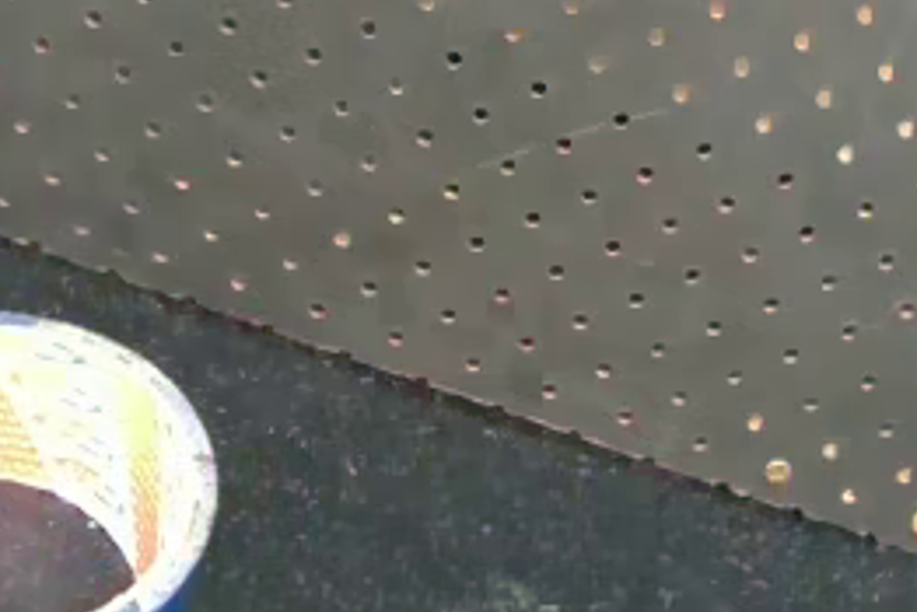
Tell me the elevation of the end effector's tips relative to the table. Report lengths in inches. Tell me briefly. The drop is 6.1 inches.
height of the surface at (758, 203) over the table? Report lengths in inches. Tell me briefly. It's 3.7 inches up.
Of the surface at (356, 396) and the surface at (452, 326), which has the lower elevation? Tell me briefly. The surface at (356, 396) is lower.
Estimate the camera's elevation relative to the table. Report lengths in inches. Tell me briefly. The camera is at 9.0 inches.
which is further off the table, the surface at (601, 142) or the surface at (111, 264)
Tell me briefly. The surface at (601, 142) is higher.
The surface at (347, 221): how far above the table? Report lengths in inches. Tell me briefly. It's 1.7 inches up.
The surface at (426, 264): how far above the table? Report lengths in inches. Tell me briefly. Its height is 1.5 inches.
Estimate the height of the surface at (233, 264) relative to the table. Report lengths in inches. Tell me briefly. Its height is 0.6 inches.
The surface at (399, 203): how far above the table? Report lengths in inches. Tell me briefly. Its height is 2.2 inches.
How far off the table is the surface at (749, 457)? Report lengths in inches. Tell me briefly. It's 0.6 inches up.
